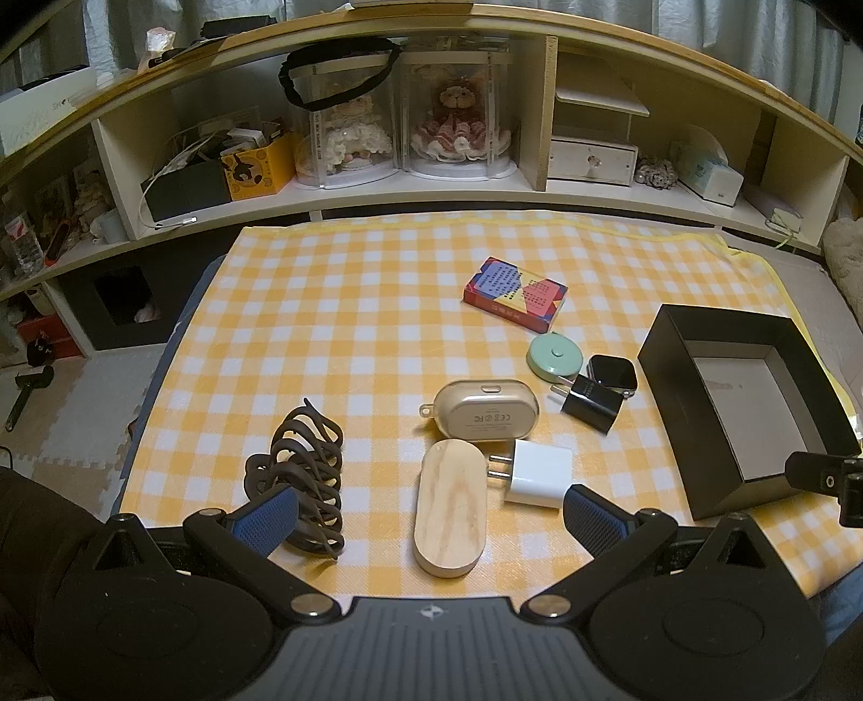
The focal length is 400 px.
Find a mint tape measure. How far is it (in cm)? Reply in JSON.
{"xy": [556, 355], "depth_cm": 33.3}
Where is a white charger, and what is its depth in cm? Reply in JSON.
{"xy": [539, 471], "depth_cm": 25.5}
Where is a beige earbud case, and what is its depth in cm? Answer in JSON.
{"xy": [485, 409], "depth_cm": 26.8}
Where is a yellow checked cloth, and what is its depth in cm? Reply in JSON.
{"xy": [346, 302], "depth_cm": 37.8}
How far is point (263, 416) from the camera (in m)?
0.296
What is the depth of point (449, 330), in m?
0.361
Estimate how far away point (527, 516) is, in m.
0.260
